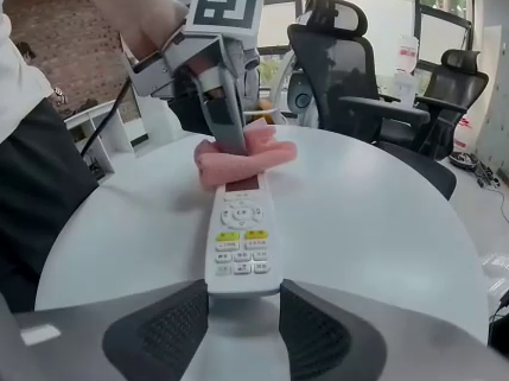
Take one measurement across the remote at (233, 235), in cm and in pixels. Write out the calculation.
Real size ≈ 4.8 cm
Opposite edges: (207, 236), (275, 234)
Apparent size = sqrt((275 - 207)^2 + (236 - 234)^2) = 68 px
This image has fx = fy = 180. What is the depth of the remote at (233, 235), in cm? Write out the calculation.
Distance from the camera = focal length * real size / apparent size = 180 * 4.8 / 68 = 12.7 cm
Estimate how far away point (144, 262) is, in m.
0.14
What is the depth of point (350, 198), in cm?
17.7
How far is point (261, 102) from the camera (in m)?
1.00
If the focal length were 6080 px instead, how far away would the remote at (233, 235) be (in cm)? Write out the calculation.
Distance from the camera = focal length * real size / apparent size = 6080 * 4.8 / 68 = 429.2 cm
